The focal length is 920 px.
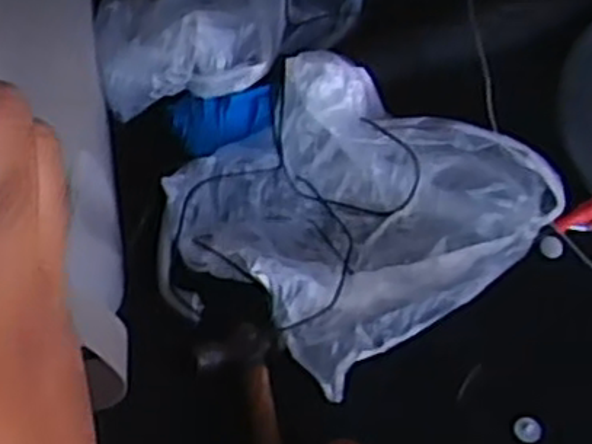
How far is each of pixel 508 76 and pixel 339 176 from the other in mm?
259

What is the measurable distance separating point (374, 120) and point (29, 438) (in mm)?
826

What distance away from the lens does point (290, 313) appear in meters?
0.892

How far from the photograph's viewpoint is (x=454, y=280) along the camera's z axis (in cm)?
88.4

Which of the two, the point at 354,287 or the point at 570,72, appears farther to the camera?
the point at 570,72

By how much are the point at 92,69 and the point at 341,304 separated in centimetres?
38.7

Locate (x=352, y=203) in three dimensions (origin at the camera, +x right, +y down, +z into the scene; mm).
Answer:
(62, -21, 1019)

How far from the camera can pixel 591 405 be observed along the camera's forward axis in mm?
1144

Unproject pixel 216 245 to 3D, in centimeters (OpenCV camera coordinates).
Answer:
(-8.2, 2.4, 94.9)

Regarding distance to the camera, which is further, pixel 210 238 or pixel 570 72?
pixel 570 72

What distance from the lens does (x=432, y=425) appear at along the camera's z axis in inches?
36.76

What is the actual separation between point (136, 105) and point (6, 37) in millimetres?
157

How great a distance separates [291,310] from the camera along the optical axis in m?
0.890

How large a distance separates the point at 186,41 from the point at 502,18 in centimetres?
37.6

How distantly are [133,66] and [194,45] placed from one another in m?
0.077

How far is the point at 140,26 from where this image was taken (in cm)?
107.4

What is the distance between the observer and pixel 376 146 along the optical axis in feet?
3.151

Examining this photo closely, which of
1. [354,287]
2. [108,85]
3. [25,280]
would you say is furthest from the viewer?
[108,85]

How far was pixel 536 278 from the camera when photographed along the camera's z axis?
1187mm

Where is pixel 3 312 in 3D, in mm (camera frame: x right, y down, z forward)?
(-58, 18, 182)

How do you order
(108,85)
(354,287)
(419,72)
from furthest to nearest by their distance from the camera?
(419,72)
(108,85)
(354,287)

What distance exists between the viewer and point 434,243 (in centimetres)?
92.2

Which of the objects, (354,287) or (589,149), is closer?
(354,287)
